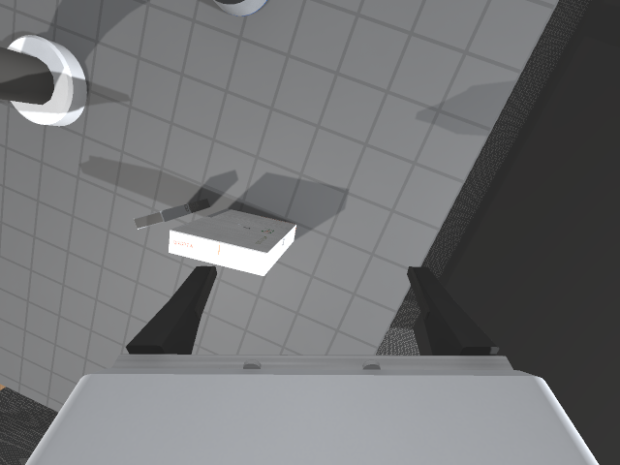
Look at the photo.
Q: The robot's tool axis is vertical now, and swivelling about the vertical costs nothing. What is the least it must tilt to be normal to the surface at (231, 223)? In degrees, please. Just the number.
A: 90
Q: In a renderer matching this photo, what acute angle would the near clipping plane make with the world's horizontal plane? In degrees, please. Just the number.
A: 17
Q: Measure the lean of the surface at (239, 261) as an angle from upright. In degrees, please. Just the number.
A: 90
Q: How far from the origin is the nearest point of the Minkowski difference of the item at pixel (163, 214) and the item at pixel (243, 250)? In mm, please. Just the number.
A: 20
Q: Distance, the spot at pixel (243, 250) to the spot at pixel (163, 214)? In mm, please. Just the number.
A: 90
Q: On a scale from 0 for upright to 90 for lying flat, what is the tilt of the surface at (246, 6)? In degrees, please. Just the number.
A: 0
